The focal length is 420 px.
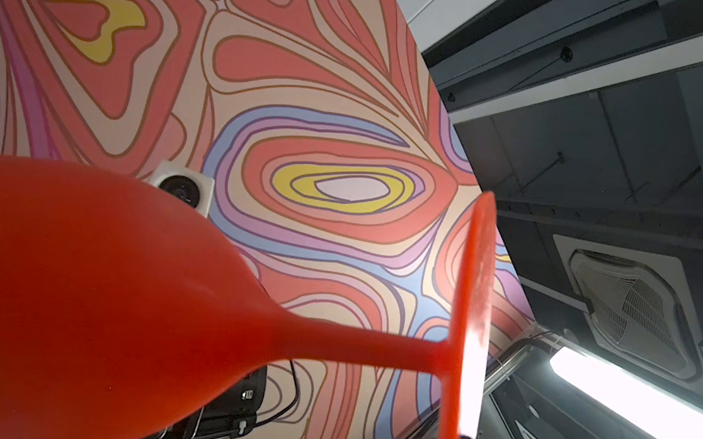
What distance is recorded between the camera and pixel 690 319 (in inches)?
74.15

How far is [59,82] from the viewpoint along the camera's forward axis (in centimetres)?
63.2

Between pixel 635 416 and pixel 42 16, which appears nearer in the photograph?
pixel 635 416

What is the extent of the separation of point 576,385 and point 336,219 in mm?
488

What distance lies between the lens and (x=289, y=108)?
0.688m

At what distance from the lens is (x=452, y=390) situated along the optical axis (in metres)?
0.075

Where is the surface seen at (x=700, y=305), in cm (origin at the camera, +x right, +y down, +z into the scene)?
(180.5, 41.9, 188.6)

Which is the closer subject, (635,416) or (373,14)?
(635,416)

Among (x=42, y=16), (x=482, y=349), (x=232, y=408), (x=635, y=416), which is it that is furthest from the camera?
(x=42, y=16)

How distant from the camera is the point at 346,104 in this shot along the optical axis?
27.70 inches

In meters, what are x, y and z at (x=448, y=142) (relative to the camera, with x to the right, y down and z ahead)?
(0.179, -0.130, 0.746)

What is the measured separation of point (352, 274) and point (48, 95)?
0.466 metres

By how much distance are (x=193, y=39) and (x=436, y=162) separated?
0.408 meters

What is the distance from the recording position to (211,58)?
26.09 inches

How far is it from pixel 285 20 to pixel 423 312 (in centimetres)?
51.2

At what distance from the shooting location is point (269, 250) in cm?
70.2

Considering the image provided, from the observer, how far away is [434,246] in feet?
2.506

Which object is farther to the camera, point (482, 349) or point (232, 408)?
point (232, 408)

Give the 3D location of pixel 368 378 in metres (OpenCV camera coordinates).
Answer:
(0.037, 0.270, 0.766)

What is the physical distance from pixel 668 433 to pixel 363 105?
2.095 ft

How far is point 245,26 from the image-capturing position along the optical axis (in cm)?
66.8

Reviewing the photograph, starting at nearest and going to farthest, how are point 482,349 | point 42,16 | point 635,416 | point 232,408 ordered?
point 482,349, point 232,408, point 635,416, point 42,16

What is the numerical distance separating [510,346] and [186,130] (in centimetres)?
69.2
